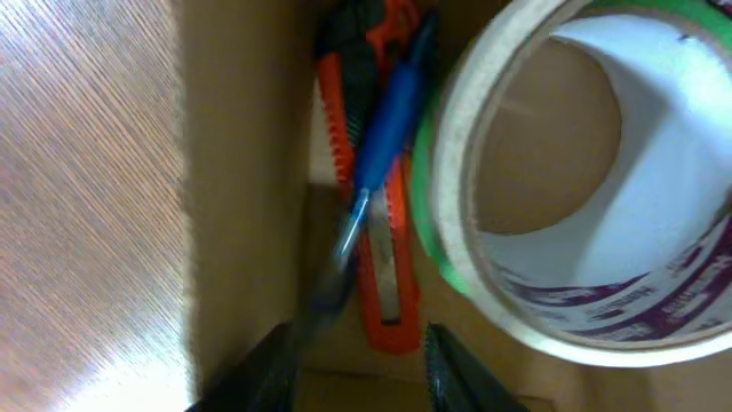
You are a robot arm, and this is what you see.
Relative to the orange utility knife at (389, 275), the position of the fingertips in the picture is lower.
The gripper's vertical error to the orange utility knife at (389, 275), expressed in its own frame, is 2 cm down.
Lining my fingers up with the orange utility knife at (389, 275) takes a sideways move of 1 cm right.
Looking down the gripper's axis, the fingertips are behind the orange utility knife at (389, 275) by 6 cm.
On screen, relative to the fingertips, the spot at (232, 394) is lower.
